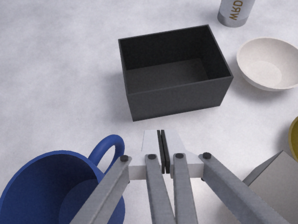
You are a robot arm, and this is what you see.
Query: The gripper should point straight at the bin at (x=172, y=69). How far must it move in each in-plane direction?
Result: The move is 3.1 centimeters to the right and 1.5 centimeters up.
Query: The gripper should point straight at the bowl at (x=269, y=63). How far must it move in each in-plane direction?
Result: The move is 17.5 centimeters to the right and 2.4 centimeters up.
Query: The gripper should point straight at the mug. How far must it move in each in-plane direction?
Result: The move is 9.8 centimeters to the left and 7.4 centimeters down.
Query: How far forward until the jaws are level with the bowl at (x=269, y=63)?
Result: Estimated 17.5 centimeters.
